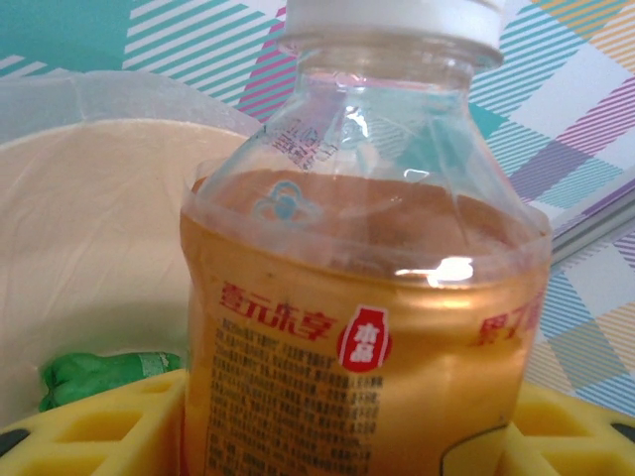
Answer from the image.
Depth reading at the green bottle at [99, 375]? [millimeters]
Somewhere near 336 millimeters.
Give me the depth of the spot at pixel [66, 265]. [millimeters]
About 254 millimeters.
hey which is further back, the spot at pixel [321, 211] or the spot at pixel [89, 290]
Farther: the spot at pixel [89, 290]
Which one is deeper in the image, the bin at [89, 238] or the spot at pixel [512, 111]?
The spot at pixel [512, 111], it's more distant.
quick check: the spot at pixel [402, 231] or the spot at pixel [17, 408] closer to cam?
I'd say the spot at pixel [402, 231].
